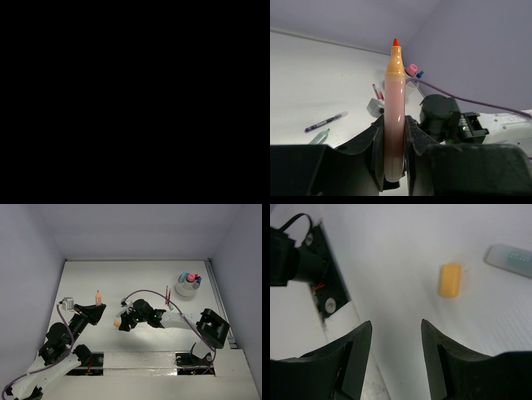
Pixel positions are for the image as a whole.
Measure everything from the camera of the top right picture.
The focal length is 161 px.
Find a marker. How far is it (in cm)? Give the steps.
Position in the image: (395, 102)
Edges: (393, 182), (396, 38)
Size in pixels = √((396 − 393)² + (182 − 38)²) = 144 px
Physical size ≈ 10.6 cm
Distance = focal length × physical size / size in pixels = 161 × 10.6 / 144 = 11.9 cm
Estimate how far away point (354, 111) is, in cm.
55.2
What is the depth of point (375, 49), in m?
0.96
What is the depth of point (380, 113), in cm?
28.1
